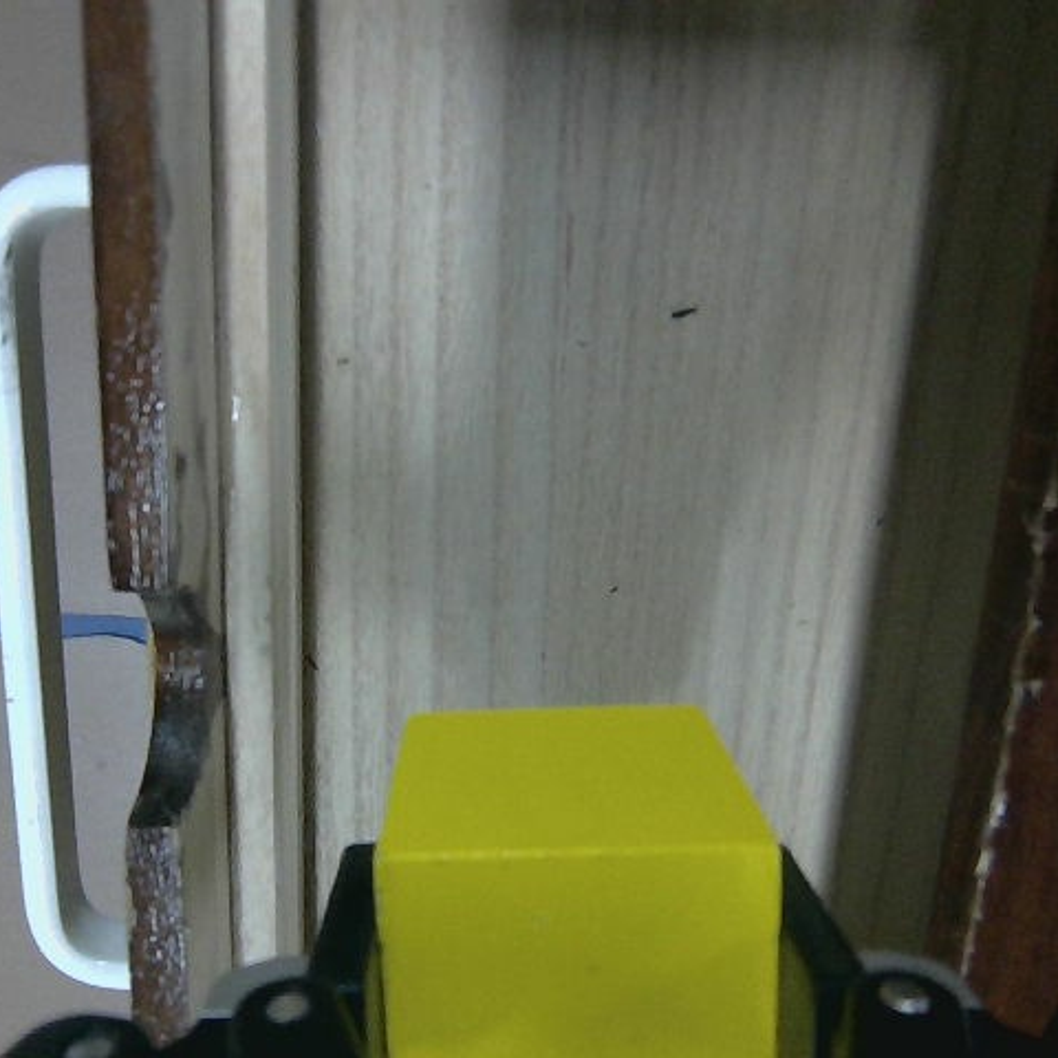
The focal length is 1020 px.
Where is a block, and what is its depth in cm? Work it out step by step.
Location: (578, 860)
Endpoints: (375, 881), (779, 881)
Span in the image = 779 − 375 = 404 px
Physical span ≈ 4.9 cm
Depth = focal length × physical span ÷ span in the image = 1020 × 4.9 ÷ 404 = 12.4 cm
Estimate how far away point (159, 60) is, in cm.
13.9
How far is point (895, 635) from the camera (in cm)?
23.9
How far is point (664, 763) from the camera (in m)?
0.148
